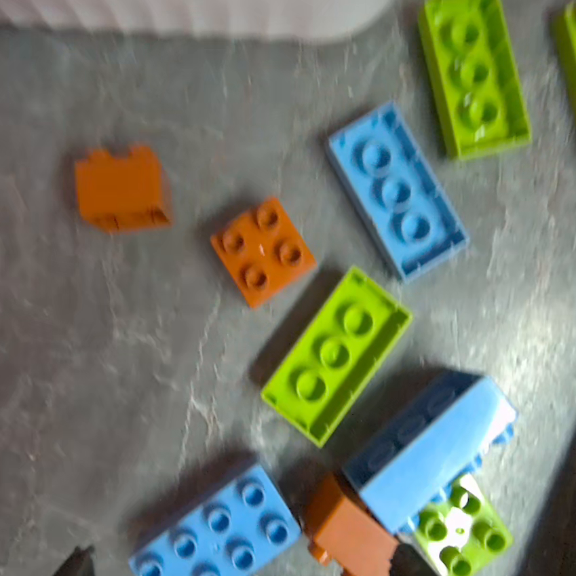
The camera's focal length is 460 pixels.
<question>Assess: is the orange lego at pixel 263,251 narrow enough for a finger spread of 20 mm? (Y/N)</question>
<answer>N</answer>
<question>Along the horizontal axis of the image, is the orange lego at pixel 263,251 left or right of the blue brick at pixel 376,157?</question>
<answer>left</answer>
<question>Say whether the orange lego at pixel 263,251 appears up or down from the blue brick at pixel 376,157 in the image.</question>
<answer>down</answer>
